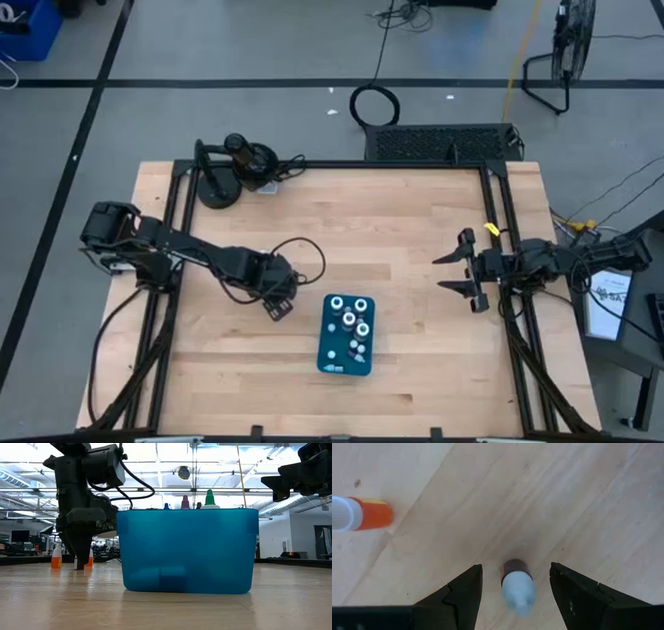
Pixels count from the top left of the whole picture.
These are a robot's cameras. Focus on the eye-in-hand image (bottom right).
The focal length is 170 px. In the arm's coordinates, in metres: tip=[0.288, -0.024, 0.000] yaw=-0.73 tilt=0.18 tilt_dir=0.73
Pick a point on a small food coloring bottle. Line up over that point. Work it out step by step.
Small food coloring bottle: at (517, 586)
Spot straight below the gripper: (514, 567)
Gap right in the image ~ -0.001 m
Gap up in the image ~ -0.002 m
Image right, in the arm's axes = (cos(yaw), sin(yaw)) = (cos(-0.73), sin(-0.73)) = (0.745, -0.667)
Image up, in the arm's axes = (-sin(yaw), cos(yaw)) = (0.667, 0.745)
Move = gap right * image right + gap up * image up = -0.001 * (0.745, -0.667) + (-0.002) * (0.667, 0.745) = (-0.002, -0.001) m
Goal = tip + move = (0.288, -0.024) + (-0.002, -0.001) = (0.286, -0.025) m
Distance to move = sqrt((-0.002)**2 + (-0.001)**2) = 0.002 m
Lined up before the move (within 0.02 m)? 0.002 < 0.02, so yes
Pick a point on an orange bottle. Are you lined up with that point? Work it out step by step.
Orange bottle: at (363, 515)
Spot straight below the gripper: (514, 567)
Gap right in the image ~ -0.083 m
Gap up in the image ~ 0.034 m
Image right, in the arm's axes = (cos(yaw), sin(yaw)) = (cos(-0.73), sin(-0.73)) = (0.745, -0.667)
Image up, in the arm's axes = (-sin(yaw), cos(yaw)) = (0.667, 0.745)
Move = gap right * image right + gap up * image up = -0.083 * (0.745, -0.667) + 0.034 * (0.667, 0.745) = (-0.039, 0.081) m
Goal = tip + move = (0.288, -0.024) + (-0.039, 0.081) = (0.249, 0.057) m
Distance to move = sqrt((-0.039)**2 + 0.081**2) = 0.090 m
Lined up (within 0.02 m)? 0.090 >= 0.02, so no
